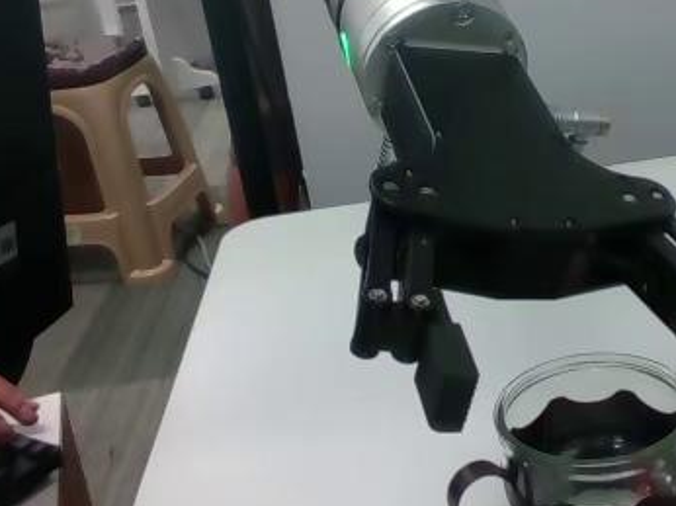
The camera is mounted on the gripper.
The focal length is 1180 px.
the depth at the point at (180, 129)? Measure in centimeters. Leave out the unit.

273.7

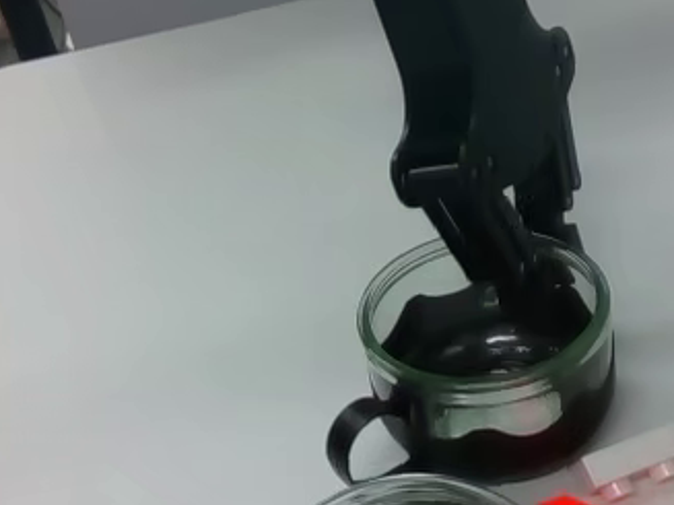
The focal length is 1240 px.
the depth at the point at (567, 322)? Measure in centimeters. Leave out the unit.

38.7

